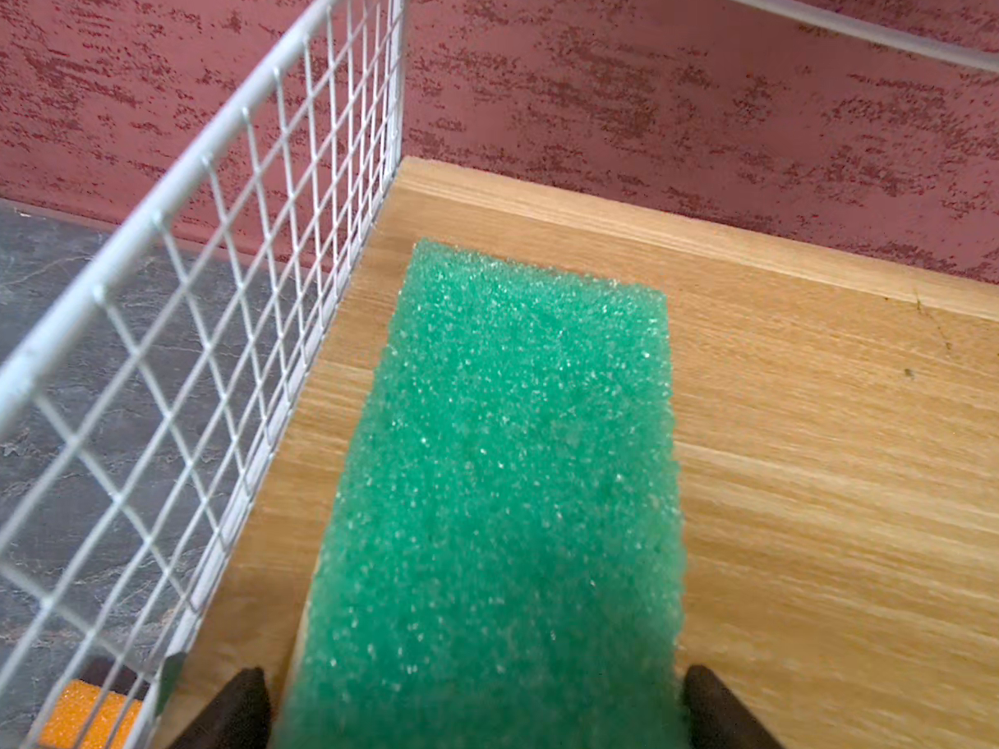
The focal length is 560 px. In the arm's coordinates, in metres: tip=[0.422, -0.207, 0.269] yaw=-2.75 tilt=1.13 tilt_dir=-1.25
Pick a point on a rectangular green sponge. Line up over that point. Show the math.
Rectangular green sponge: at (480, 717)
Going straight down, the gripper lands at: (466, 704)
Offset right in the picture ≈ 0.001 m
Offset up in the picture ≈ -0.004 m
Picture right, in the arm's axes = (cos(yaw), sin(yaw)) = (cos(-2.75), sin(-2.75)) = (-0.924, -0.382)
Picture up, in the arm's axes = (-sin(yaw), cos(yaw)) = (0.382, -0.924)
Move = offset right × picture right + offset up × picture up = 0.001 × (-0.924, -0.382) + (-0.004) × (0.382, -0.924) = (-0.002, 0.003) m
Target = tip + move = (0.422, -0.207) + (-0.002, 0.003) = (0.420, -0.204) m
Length of the move = √((-0.002)² + 0.003²) = 0.004 m
Lined up before moving (within 0.02 m)? 0.004 < 0.02, so yes
